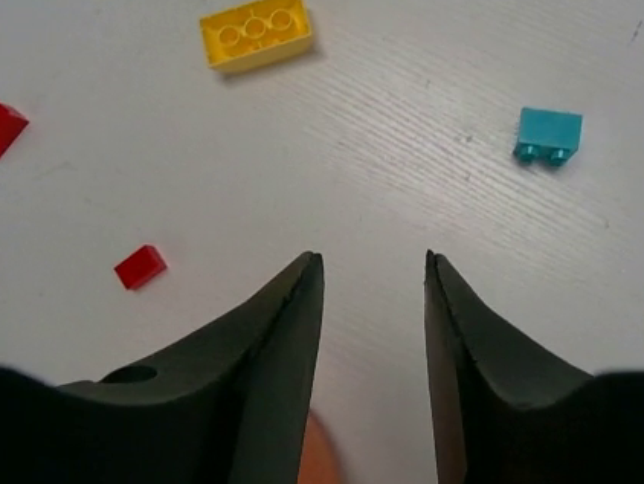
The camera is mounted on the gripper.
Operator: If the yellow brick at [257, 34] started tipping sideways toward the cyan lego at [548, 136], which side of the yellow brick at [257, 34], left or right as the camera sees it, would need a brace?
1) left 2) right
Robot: 2
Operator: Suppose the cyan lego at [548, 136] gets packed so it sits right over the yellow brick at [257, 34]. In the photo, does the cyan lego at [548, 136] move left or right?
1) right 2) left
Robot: 2
